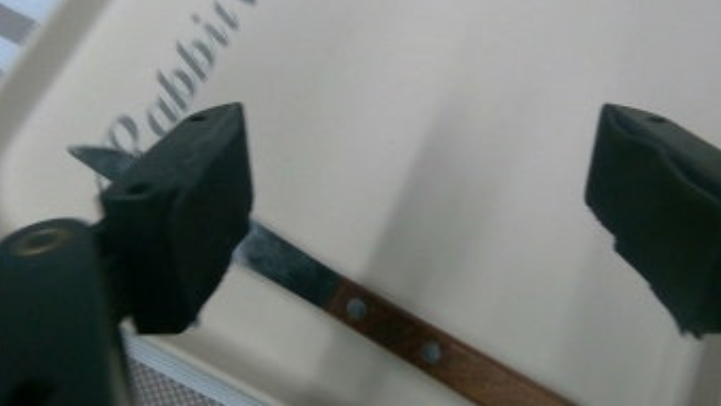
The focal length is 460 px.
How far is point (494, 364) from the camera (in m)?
0.156
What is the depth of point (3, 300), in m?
0.055
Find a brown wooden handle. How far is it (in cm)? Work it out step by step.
Position in the image: (490, 383)
Endpoints: (436, 376), (456, 339)
Size in pixels = sqrt((456 - 436)^2 + (376 - 339)^2) = 42 px
Real size: about 1.4 cm
Distance = focal length * real size / size in pixels = 460 * 1.4 / 42 = 15.3 cm
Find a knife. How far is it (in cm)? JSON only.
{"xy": [466, 368], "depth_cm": 15.5}
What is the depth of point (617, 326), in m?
0.161
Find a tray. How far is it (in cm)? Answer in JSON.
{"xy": [422, 28], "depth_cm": 18.4}
